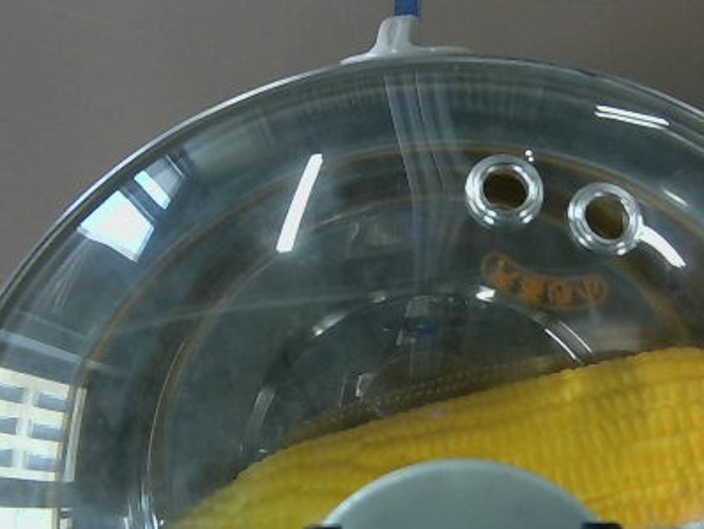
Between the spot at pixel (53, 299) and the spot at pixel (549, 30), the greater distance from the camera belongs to the spot at pixel (549, 30).
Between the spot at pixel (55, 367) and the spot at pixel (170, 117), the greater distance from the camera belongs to the spot at pixel (170, 117).
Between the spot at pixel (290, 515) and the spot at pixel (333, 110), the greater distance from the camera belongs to the spot at pixel (290, 515).
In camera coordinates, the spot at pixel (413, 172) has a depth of 223 millimetres.
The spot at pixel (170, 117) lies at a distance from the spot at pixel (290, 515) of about 166 millimetres.
